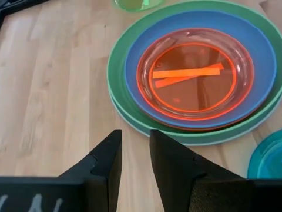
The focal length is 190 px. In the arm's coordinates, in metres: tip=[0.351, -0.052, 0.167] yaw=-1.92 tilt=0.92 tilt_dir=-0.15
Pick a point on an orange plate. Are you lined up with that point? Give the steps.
Orange plate: pixel (198, 76)
Spot straight below the gripper: (159, 187)
Offset right in the image ≈ 0.075 m
Offset up in the image ≈ 0.143 m
Image right, in the arm's axes = (cos(yaw), sin(yaw)) = (cos(-1.92), sin(-1.92)) = (-0.342, -0.940)
Image up, in the arm's axes = (-sin(yaw), cos(yaw)) = (0.940, -0.342)
Move = offset right × image right + offset up × image up = 0.075 × (-0.342, -0.940) + 0.143 × (0.940, -0.342) = (0.109, -0.119) m
Target = tip + move = (0.351, -0.052) + (0.109, -0.119) = (0.460, -0.171) m
Length of the move = √(0.109² + (-0.119)²) = 0.161 m
Lined up (within 0.02 m)? 0.161 ≥ 0.02, so no
